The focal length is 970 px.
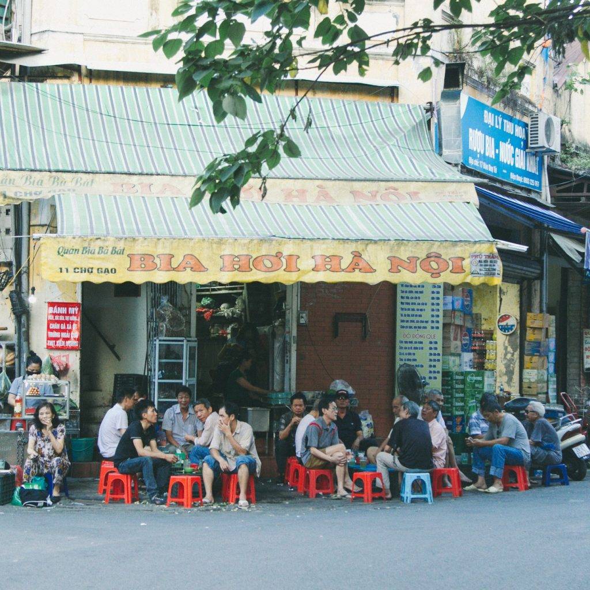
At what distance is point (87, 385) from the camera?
1344cm

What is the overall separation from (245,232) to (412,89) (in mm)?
4572

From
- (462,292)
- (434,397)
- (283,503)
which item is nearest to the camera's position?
(283,503)

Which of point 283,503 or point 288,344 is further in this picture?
point 288,344

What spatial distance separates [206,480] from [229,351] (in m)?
4.60

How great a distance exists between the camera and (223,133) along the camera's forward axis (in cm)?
1307

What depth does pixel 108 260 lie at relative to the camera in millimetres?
10328

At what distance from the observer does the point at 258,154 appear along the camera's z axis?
6934 mm

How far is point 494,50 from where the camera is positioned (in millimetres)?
7914

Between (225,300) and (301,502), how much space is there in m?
5.33

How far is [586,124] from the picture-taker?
19.5 m

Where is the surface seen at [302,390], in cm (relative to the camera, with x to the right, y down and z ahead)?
(10, 136, 1379)

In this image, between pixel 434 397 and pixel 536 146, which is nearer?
pixel 434 397

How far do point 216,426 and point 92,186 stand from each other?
3.20m

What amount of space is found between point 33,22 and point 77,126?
1821 millimetres

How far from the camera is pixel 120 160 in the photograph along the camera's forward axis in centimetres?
1210

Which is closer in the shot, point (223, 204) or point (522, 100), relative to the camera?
point (223, 204)

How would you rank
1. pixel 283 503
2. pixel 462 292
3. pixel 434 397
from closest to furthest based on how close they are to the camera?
1. pixel 283 503
2. pixel 434 397
3. pixel 462 292

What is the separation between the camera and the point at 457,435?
47.5 feet

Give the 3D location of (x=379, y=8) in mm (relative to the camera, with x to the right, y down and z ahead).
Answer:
(1236, -4169, 14109)

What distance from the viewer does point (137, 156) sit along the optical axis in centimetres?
1229

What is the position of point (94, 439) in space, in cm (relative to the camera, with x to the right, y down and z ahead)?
(-260, 188, 1258)

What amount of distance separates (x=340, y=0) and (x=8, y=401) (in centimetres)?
666
